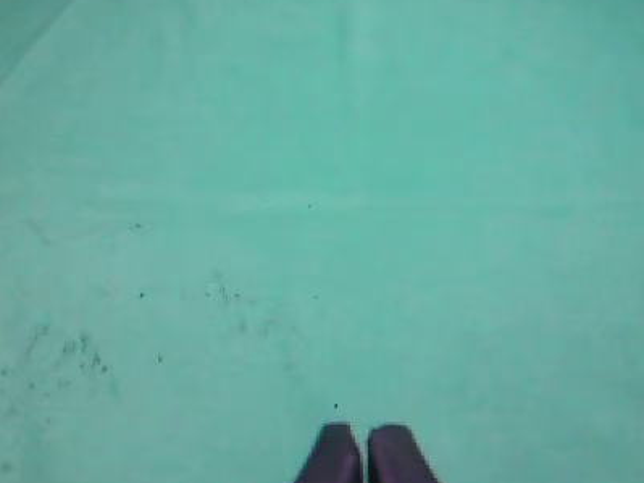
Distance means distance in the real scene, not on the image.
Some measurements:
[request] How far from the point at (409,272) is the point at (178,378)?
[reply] 10.4 cm
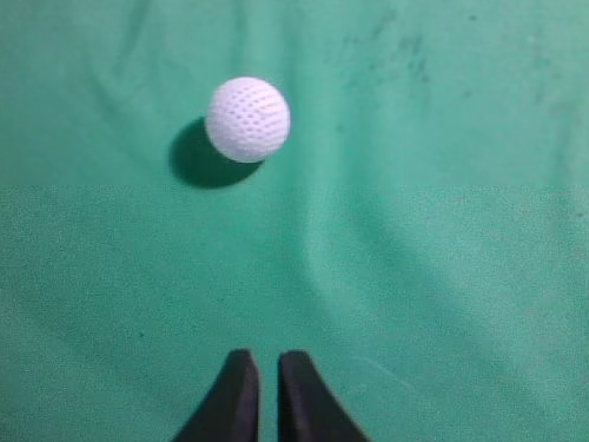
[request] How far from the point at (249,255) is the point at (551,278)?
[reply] 13.9 cm
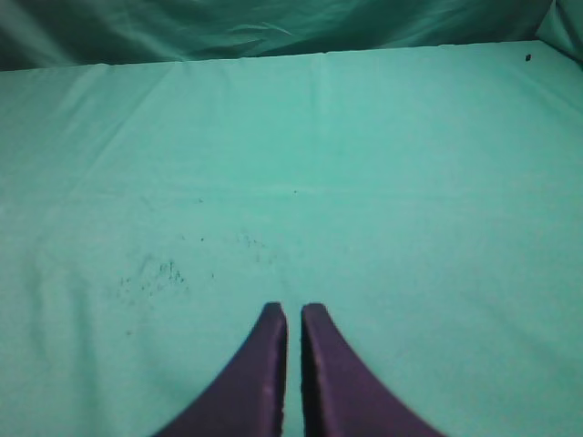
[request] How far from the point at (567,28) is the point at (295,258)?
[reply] 47.4 cm
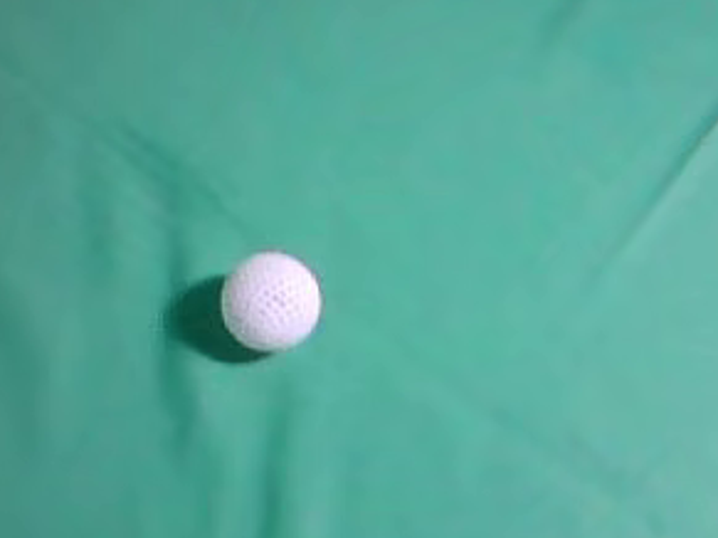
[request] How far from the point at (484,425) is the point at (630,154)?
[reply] 14.3 cm
